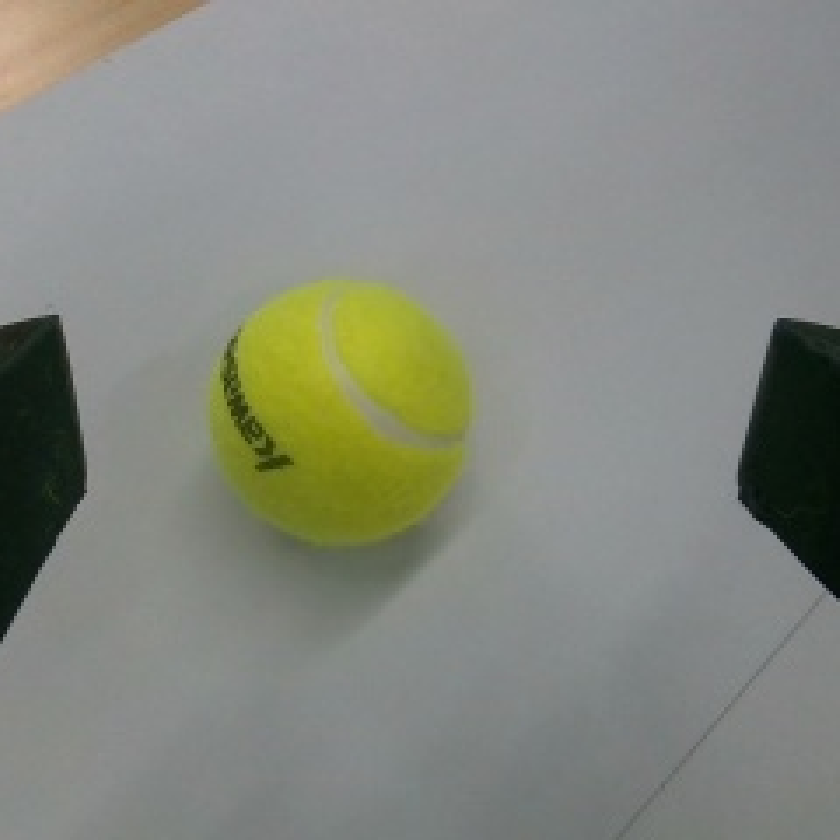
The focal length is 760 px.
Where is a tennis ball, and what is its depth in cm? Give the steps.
Location: (341, 386)
Edges: (341, 281), (341, 544)
Apparent span = 544 − 281 = 263 px
True span ≈ 6.2 cm
Distance = focal length × true span ÷ apparent span = 760 × 6.2 ÷ 263 = 17.9 cm
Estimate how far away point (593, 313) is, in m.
0.250
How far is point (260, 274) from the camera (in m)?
0.248
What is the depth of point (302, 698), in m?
0.196
